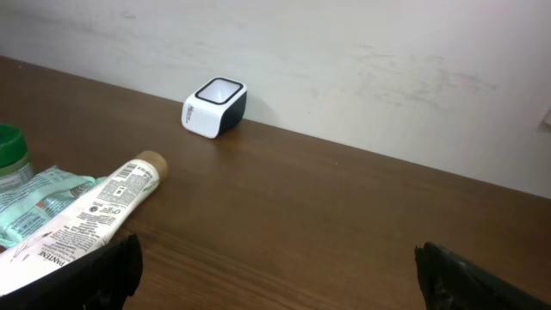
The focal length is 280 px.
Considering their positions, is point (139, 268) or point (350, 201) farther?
point (350, 201)

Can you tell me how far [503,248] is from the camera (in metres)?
0.40

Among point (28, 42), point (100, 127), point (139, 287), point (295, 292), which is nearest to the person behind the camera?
point (139, 287)

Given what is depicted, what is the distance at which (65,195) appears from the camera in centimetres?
29.3

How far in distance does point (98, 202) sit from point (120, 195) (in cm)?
2.2

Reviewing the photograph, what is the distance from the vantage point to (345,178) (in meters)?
0.50

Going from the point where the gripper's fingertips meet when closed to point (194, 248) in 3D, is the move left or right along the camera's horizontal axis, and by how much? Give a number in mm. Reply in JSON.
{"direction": "left", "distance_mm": 88}

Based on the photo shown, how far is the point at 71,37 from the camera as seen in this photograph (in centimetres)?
70.6

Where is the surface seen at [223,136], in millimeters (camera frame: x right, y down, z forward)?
(-100, -35, 567)

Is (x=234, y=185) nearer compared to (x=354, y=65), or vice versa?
(x=234, y=185)

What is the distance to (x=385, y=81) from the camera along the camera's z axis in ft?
1.81

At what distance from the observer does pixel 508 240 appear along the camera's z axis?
0.42 meters

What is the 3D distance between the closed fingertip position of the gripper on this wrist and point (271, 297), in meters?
0.21

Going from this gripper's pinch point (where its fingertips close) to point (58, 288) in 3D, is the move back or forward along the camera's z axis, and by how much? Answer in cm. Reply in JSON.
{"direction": "back", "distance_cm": 3.2}

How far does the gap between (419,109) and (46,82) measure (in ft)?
2.80

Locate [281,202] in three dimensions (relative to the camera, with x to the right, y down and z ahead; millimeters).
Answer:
(12, 71, 410)

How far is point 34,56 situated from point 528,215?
120.6 cm

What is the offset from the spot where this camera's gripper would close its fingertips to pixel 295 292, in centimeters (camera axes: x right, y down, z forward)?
(2.3, 10.6, 18.8)

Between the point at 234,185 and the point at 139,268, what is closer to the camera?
the point at 139,268

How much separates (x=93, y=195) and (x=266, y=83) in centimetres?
41.7

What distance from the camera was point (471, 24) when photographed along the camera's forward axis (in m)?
0.48

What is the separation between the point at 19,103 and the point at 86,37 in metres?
0.24

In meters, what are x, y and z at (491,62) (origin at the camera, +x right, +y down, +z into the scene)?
(0.388, -0.163, 0.491)

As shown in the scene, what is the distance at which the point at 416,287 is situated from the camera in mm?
314

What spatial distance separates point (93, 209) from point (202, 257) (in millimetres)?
124

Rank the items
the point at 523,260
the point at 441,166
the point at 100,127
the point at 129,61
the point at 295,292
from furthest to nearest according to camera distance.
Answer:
the point at 129,61
the point at 441,166
the point at 100,127
the point at 523,260
the point at 295,292

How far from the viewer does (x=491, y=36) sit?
0.47m
